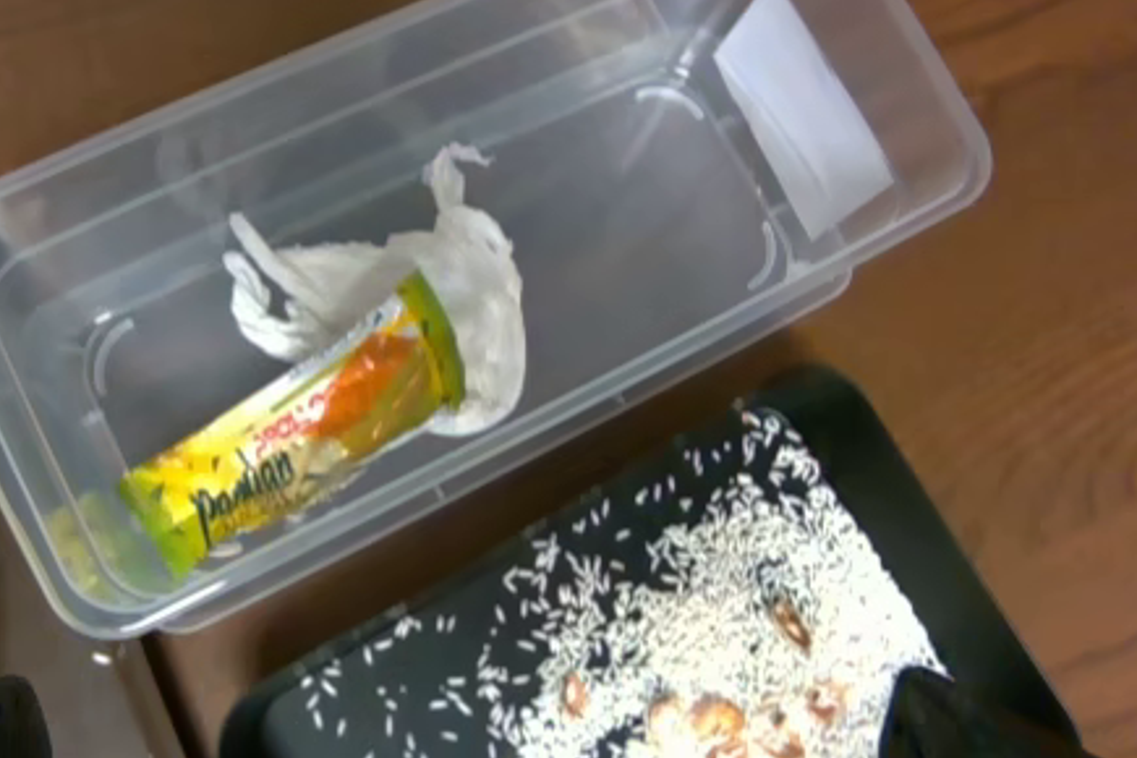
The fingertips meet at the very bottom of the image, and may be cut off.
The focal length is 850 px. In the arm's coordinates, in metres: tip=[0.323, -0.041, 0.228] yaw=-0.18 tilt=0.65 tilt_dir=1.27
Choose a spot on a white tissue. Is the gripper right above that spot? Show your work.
White tissue: at (335, 275)
Spot straight below the gripper: (391, 660)
Error right in the picture ≈ -0.025 m
Error up in the picture ≈ 0.141 m
Picture right, in the arm's axes = (cos(yaw), sin(yaw)) = (cos(-0.18), sin(-0.18)) = (0.984, -0.179)
Picture up, in the arm's axes = (-sin(yaw), cos(yaw)) = (0.179, 0.984)
Move = error right × picture right + error up × picture up = -0.025 × (0.984, -0.179) + 0.141 × (0.179, 0.984) = (0.001, 0.143) m
Target = tip + move = (0.323, -0.041) + (0.001, 0.143) = (0.324, 0.102) m
Length of the move = √(0.001² + 0.143²) = 0.143 m
Lined up (within 0.02 m)? 0.143 ≥ 0.02, so no
